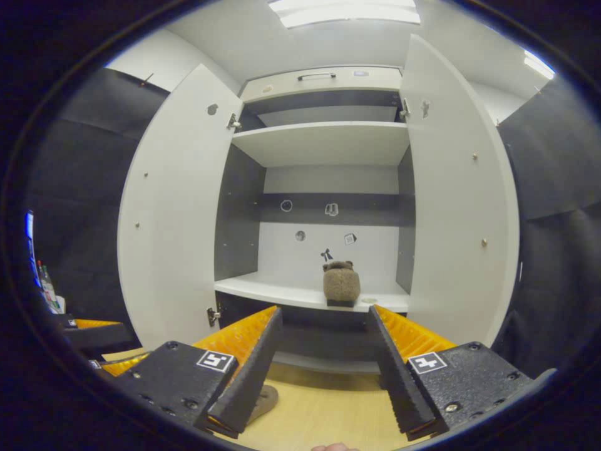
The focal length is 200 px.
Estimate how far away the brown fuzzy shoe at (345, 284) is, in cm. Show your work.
Actual size: about 6.6 cm
Opposite edges: (323, 284), (360, 284)
Apparent size = 360 - 323 = 37 px
Distance = focal length * actual size / apparent size = 200 * 6.6 / 37 = 35.7 cm
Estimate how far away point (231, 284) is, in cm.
45.5
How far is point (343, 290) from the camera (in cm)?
33.2
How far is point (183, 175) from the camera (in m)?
0.318
